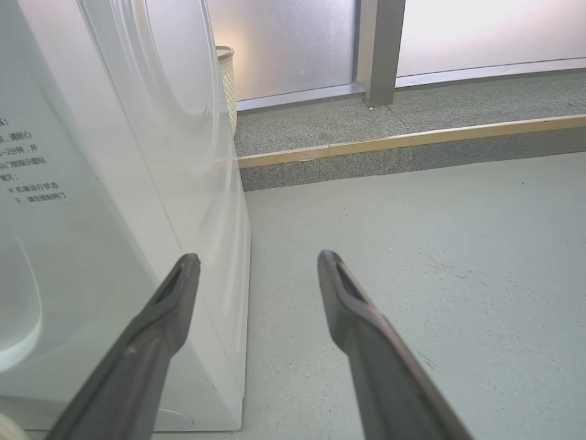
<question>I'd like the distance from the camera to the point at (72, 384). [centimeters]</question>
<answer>28.5 cm</answer>
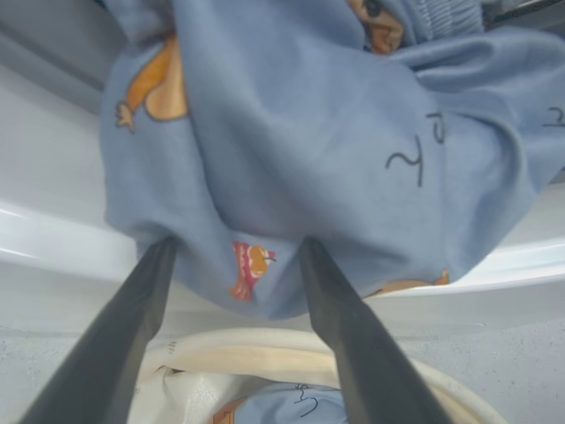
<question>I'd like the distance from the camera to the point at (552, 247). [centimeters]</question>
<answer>18.5 cm</answer>
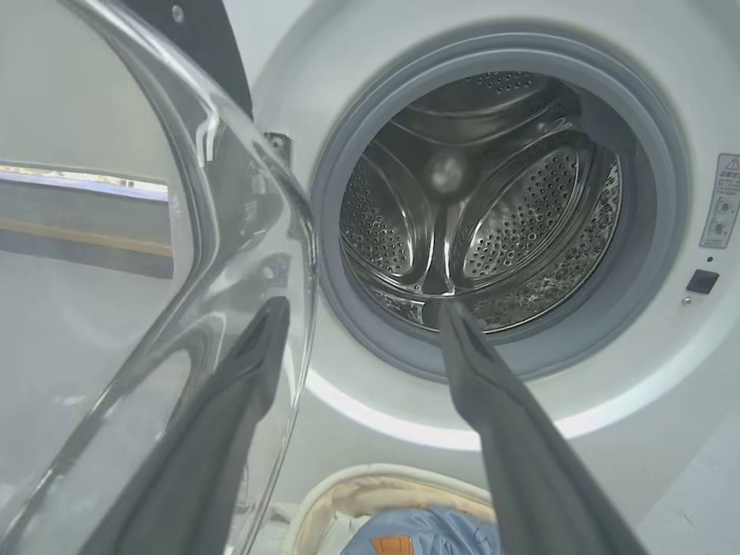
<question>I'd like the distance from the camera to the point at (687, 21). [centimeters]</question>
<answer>25.7 cm</answer>
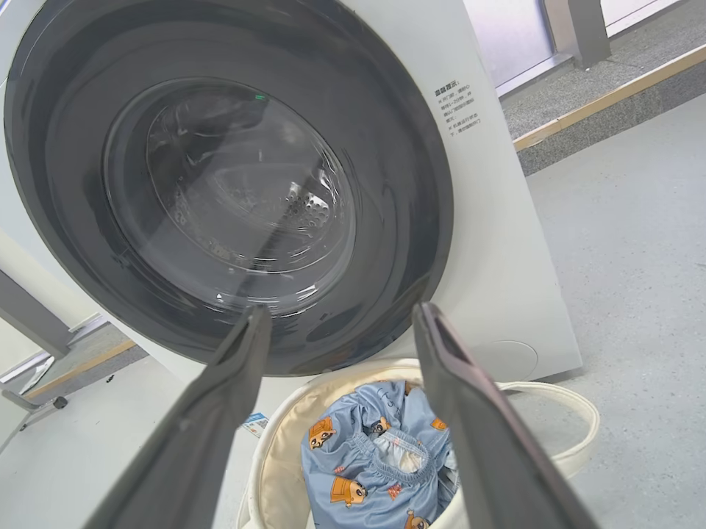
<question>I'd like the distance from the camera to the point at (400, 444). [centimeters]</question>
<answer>41.6 cm</answer>
